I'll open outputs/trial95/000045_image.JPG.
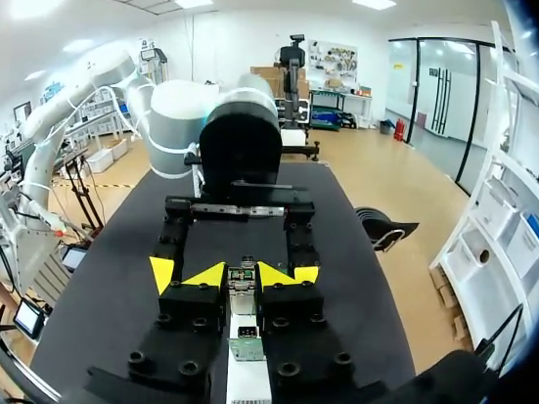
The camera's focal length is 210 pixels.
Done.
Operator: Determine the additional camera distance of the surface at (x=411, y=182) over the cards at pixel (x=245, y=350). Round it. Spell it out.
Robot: two hundred three centimetres
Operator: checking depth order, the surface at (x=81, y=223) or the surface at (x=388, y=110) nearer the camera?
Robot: the surface at (x=81, y=223)
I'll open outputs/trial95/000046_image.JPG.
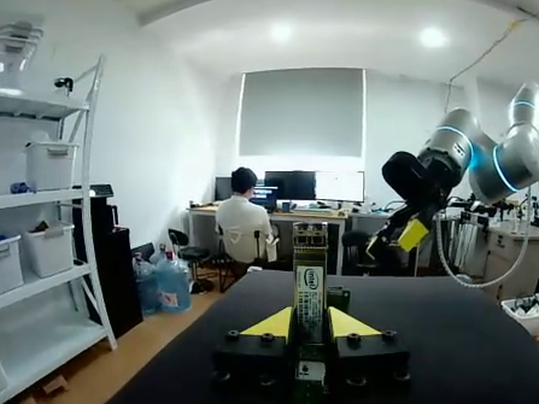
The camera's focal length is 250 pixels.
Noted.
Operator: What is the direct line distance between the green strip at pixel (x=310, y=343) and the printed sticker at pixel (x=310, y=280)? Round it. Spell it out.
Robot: three centimetres
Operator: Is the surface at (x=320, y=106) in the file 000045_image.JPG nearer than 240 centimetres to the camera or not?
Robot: no
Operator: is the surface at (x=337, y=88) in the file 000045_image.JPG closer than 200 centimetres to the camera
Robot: no
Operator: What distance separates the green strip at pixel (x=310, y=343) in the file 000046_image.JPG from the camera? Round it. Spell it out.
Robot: ten centimetres
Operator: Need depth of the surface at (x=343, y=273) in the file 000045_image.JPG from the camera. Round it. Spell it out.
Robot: thirty-seven centimetres
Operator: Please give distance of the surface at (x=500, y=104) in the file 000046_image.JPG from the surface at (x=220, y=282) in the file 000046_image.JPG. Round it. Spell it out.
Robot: four hundred twelve centimetres
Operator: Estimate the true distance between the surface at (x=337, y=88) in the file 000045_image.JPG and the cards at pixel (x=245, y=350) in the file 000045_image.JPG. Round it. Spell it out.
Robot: four hundred fifty-six centimetres
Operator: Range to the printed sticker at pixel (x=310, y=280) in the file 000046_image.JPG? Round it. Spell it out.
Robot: eleven centimetres
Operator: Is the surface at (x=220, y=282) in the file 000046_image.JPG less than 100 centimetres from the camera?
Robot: no
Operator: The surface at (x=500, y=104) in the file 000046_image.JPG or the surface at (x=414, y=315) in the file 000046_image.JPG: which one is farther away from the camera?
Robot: the surface at (x=500, y=104) in the file 000046_image.JPG
